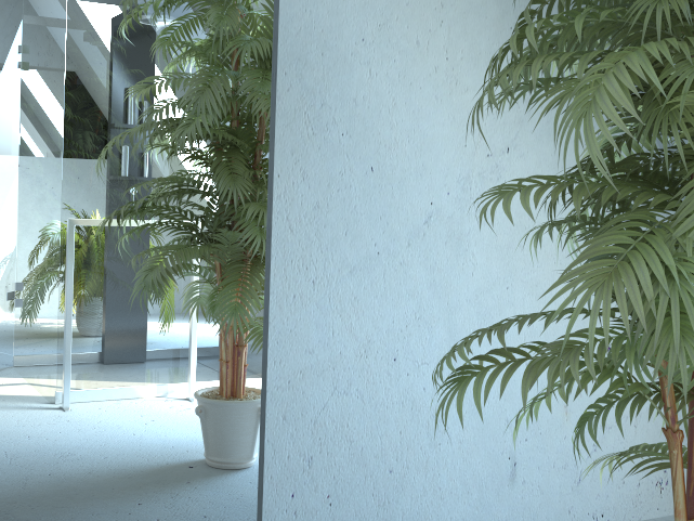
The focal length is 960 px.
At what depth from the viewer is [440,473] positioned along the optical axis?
2730 mm

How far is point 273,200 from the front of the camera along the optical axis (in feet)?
7.90

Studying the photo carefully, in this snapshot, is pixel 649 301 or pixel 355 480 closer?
pixel 649 301

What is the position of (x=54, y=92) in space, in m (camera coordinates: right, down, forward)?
(-0.66, -0.38, 2.13)

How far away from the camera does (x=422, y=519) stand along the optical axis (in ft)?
8.90

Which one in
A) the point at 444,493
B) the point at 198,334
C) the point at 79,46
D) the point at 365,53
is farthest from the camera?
the point at 444,493

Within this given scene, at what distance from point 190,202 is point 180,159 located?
0.34 feet

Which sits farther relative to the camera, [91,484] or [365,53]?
[365,53]

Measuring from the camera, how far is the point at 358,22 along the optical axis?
2.49 meters

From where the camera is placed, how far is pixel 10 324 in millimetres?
2127

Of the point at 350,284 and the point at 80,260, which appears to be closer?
the point at 80,260

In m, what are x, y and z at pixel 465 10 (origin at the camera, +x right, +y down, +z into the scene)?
(0.33, -0.70, 2.66)

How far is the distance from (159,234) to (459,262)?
0.88 m

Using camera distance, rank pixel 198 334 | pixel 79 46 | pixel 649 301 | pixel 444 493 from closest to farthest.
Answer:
pixel 649 301 < pixel 79 46 < pixel 198 334 < pixel 444 493

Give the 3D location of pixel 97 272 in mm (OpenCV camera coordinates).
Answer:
(-579, 28, 2216)

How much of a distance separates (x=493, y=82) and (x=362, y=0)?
88cm

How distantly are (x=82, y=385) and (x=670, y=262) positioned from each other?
1398 mm

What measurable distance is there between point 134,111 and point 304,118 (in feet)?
1.45

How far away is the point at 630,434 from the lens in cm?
309

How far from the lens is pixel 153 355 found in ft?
7.54

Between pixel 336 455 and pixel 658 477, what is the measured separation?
1218 mm

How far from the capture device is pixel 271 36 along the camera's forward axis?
2388mm

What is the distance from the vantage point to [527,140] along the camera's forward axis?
9.19 ft
